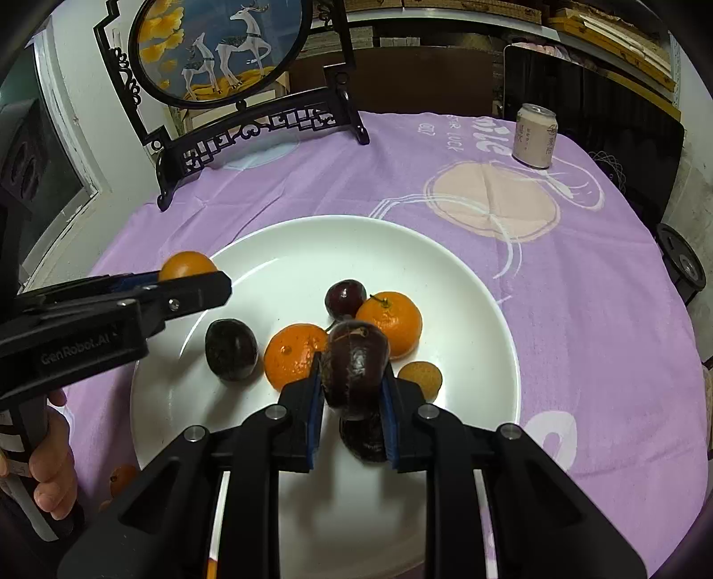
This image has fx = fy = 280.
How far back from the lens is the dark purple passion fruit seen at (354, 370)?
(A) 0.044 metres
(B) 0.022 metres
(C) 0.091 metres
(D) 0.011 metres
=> C
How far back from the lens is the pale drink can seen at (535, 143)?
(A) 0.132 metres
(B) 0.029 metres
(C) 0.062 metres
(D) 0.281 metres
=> D
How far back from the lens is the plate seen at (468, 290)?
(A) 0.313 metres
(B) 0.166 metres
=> B
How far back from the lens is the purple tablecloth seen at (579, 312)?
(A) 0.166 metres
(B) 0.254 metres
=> A
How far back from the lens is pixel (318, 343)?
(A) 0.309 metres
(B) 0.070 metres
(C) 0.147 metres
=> C
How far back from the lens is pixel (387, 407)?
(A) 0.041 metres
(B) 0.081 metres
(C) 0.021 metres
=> B
